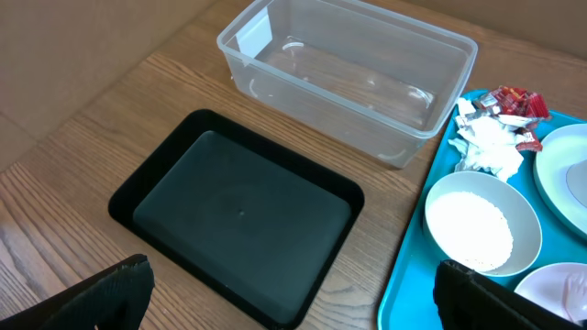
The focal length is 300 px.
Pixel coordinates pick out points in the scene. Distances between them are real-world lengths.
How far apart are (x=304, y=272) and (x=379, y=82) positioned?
32.8 centimetres

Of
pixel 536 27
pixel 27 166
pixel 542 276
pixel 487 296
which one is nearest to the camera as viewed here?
pixel 487 296

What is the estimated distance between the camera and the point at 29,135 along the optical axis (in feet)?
1.46

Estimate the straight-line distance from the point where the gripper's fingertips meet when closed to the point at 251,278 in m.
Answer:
0.28

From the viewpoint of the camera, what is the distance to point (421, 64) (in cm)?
44.9

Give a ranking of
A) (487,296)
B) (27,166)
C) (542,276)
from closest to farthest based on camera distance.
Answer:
1. (487,296)
2. (542,276)
3. (27,166)

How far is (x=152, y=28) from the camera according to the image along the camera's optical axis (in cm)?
52.8

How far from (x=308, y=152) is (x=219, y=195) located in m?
0.14

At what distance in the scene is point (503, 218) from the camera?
353 millimetres

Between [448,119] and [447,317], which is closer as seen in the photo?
[447,317]

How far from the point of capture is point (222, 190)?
406 millimetres

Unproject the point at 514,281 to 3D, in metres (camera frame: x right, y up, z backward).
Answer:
(0.248, -0.131, -0.333)

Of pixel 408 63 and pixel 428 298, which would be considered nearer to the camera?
pixel 428 298

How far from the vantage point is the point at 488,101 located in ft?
1.36

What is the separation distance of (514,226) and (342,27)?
1.214ft

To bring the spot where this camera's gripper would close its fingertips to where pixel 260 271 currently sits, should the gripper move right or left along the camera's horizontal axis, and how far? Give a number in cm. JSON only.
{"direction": "left", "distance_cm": 4.0}

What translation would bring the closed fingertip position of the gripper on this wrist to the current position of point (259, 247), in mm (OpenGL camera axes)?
(-43, -67, -271)

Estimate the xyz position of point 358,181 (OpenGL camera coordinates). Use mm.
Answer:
(86, -21, -408)

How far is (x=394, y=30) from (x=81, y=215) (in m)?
0.51

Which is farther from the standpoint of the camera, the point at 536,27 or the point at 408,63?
the point at 536,27

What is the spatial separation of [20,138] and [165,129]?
0.682ft

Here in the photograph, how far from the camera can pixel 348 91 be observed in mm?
486

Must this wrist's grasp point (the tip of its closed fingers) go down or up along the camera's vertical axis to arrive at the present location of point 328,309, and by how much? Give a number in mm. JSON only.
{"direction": "down", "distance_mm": 127}

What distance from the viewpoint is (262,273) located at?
35.2 centimetres

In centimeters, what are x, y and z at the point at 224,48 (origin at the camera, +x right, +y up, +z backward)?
(-9.6, 16.0, -40.2)

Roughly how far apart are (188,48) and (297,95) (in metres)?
0.28

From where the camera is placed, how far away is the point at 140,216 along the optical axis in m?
0.39
